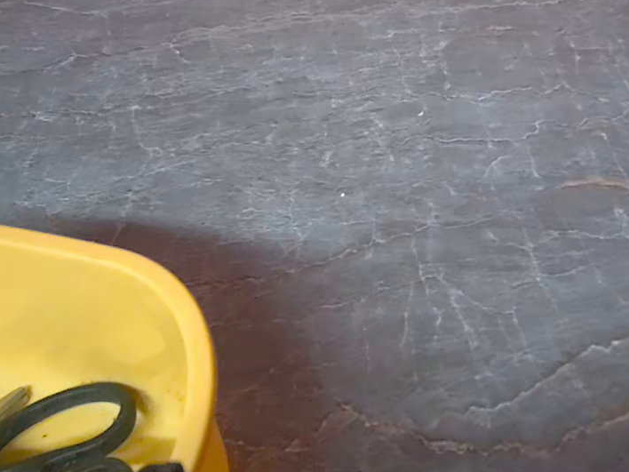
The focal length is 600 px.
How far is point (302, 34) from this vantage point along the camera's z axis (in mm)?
376

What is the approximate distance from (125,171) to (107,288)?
0.416ft

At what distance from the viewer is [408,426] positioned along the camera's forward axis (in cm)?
20.7

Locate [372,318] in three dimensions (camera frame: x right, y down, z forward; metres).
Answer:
(0.024, 0.029, 0.236)

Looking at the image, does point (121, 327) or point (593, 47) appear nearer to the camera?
point (121, 327)

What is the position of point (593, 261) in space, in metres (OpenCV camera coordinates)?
(0.115, 0.011, 0.230)

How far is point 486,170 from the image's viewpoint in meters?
0.274

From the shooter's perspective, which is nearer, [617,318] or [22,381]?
[617,318]

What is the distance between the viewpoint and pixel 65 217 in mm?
301

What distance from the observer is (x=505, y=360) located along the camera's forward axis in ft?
0.699

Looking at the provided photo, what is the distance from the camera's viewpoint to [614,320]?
21.3 cm

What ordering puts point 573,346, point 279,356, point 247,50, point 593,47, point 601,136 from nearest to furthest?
point 573,346 → point 279,356 → point 601,136 → point 593,47 → point 247,50

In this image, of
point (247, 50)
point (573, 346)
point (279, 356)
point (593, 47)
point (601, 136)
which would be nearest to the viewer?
point (573, 346)

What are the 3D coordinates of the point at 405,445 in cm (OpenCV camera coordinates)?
(3.2, 6.4, 20.3)

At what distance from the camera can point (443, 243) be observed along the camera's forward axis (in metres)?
0.251

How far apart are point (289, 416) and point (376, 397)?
3.0cm

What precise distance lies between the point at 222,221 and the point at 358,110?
0.297ft

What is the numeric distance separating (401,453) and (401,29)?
246 mm

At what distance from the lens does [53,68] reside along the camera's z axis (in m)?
0.387

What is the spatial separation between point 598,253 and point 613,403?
6.2 cm

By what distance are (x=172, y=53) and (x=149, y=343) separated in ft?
0.722

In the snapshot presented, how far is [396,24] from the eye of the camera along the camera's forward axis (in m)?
0.367
